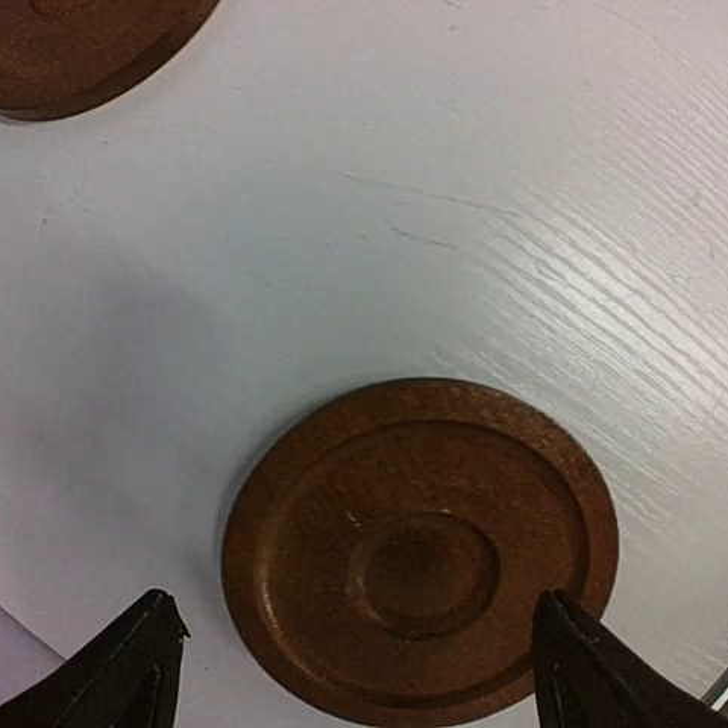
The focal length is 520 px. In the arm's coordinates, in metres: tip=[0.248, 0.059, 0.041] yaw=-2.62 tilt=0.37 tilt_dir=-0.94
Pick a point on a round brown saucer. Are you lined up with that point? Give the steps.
Round brown saucer: pixel (420, 548)
Where the gripper would land: (365, 542)
Gap right in the picture ~ 0.015 m
Gap up in the picture ~ -0.002 m
Picture right, in the arm's axes = (cos(yaw), sin(yaw)) = (cos(-2.62), sin(-2.62)) = (-0.867, -0.498)
Picture up, in the arm's axes = (-sin(yaw), cos(yaw)) = (0.498, -0.867)
Move = gap right * picture right + gap up * picture up = 0.015 * (-0.867, -0.498) + (-0.002) * (0.498, -0.867) = (-0.014, -0.006) m
Goal = tip + move = (0.248, 0.059) + (-0.014, -0.006) = (0.234, 0.053) m
Length of the move = sqrt((-0.014)**2 + (-0.006)**2) = 0.015 m
Lined up (within 0.02 m)? 0.015 < 0.02, so yes
